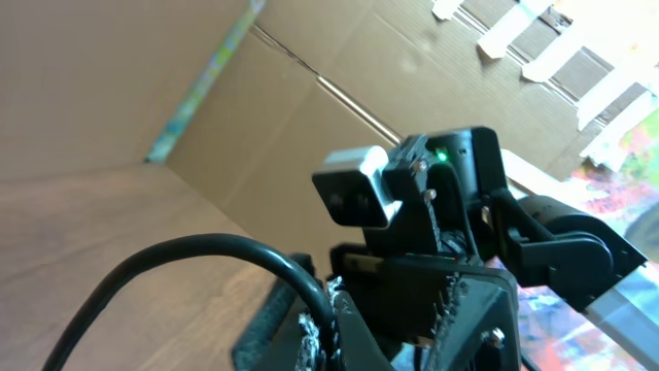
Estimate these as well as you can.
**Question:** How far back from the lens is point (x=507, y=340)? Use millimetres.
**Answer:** 145 mm

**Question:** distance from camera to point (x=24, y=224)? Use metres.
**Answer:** 0.496 m

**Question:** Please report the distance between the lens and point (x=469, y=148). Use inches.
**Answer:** 9.7 in

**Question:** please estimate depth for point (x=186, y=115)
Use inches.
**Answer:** 33.9 in

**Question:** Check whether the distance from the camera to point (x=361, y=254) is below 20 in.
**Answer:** yes

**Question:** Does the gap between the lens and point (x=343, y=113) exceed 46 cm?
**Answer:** yes

